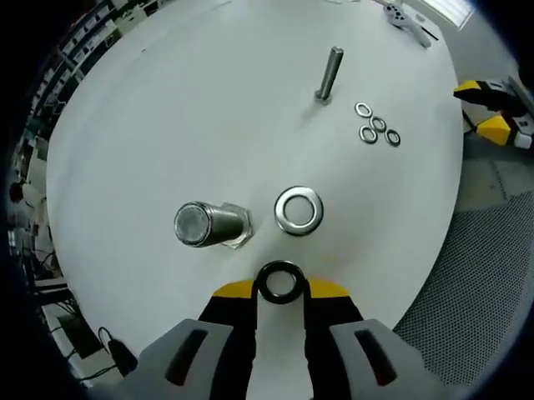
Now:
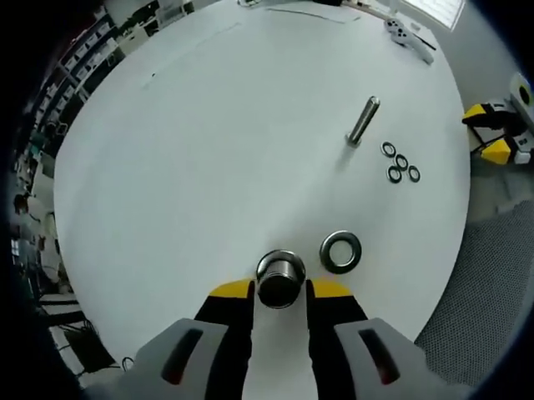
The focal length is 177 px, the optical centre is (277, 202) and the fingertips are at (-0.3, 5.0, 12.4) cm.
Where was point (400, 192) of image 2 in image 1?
[376, 154]
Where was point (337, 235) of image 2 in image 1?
[294, 192]
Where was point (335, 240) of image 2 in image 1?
[292, 198]
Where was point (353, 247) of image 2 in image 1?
[313, 206]
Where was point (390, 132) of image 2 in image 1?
[368, 96]
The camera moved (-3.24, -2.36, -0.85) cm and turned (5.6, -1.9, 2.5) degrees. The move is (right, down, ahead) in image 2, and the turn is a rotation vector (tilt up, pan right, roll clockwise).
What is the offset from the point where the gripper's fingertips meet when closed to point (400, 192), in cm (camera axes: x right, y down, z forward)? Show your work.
Match in image 1: (376, 154)
Lens distortion: too large to triangulate
Estimated depth ≈ 14.6 cm
Right of the camera ≈ 12.4 cm
Down from the camera ≈ -1.1 cm
From the fingertips = (right, down, depth) − fingertips = (12.4, -1.1, 14.6) − (-0.3, 5.0, 12.4) = (12.7, -6.1, 2.2) cm
Is that point where the fingertips would close? no
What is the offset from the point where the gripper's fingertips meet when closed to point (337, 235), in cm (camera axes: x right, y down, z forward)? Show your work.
Match in image 1: (294, 192)
Lens distortion: too large to triangulate
Estimated depth ≈ 14.2 cm
Right of the camera ≈ 5.1 cm
Down from the camera ≈ 2.8 cm
From the fingertips = (right, down, depth) − fingertips = (5.1, 2.8, 14.2) − (-0.3, 5.0, 12.4) = (5.4, -2.2, 1.8) cm
Is that point where the fingertips would close? no
